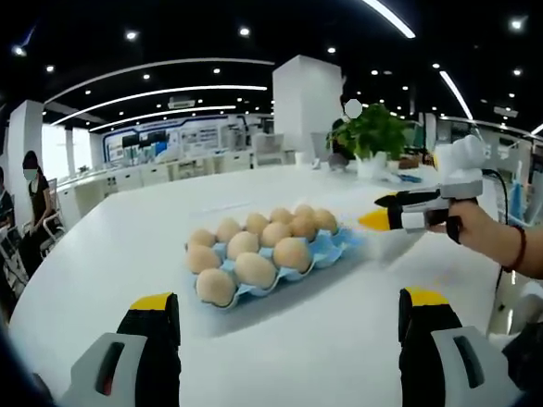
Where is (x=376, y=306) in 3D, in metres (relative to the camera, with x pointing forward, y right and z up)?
(0.173, 0.114, -0.115)

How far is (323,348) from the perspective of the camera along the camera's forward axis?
0.137 meters

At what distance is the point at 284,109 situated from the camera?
144.12 inches

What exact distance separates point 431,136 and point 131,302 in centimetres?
714.1

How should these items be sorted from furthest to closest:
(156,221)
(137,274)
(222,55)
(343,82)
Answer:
(343,82), (222,55), (156,221), (137,274)

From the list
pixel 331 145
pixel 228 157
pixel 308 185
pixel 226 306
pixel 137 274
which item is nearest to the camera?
pixel 226 306

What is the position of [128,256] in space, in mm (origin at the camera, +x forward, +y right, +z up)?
(290, -273, -100)

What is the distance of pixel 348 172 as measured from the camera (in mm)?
994

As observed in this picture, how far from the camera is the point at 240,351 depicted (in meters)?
0.139

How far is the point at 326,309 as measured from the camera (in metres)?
0.184

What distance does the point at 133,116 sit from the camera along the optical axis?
15.497 feet

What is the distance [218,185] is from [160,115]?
613.8 cm

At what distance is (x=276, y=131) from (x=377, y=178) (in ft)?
11.949

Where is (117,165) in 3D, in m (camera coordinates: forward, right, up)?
(4.325, -4.499, 1.089)

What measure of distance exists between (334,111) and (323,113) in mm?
310

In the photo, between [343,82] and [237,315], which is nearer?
[237,315]

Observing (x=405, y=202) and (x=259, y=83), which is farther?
(x=259, y=83)

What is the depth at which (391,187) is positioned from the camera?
665 millimetres

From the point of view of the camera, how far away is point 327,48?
8.901 ft

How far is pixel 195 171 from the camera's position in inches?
141.50

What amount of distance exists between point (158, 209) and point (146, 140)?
18.329 feet

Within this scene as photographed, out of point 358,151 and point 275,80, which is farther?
point 275,80

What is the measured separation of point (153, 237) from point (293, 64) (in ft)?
12.945
